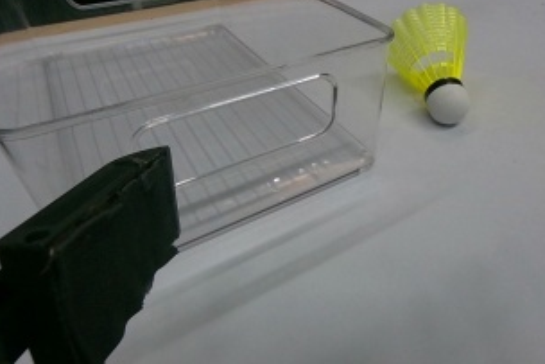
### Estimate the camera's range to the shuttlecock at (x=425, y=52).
268mm

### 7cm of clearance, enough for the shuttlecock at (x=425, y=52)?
yep

